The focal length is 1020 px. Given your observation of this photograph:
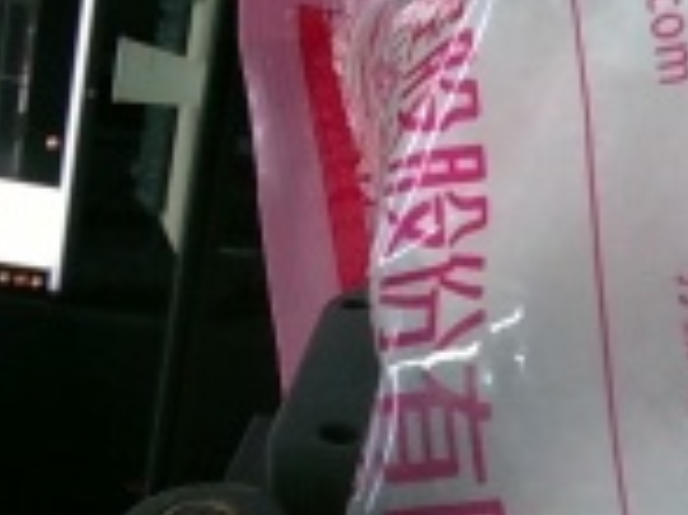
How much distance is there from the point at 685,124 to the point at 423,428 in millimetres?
37

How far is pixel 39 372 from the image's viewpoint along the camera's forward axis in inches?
67.50

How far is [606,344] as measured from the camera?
0.294 ft

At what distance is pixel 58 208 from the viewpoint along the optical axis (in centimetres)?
152.3

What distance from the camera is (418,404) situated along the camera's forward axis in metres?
0.09

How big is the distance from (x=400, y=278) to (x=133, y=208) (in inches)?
61.86

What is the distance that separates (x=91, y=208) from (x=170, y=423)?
479 mm

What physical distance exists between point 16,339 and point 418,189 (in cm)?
168.5

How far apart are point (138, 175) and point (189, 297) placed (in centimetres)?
44.2

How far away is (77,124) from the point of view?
1499mm

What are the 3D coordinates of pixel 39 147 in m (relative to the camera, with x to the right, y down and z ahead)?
(-0.409, -0.146, 1.511)

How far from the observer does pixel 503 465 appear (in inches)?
3.46

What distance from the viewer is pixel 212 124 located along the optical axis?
3.923 feet

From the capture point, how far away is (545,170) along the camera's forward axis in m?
0.10

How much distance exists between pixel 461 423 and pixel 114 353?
166.6cm

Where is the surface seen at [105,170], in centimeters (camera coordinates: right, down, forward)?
(-34.4, -12.3, 160.7)

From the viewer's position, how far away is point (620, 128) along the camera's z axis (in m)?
0.09

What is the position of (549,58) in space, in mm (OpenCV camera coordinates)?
(20, -19, 99)
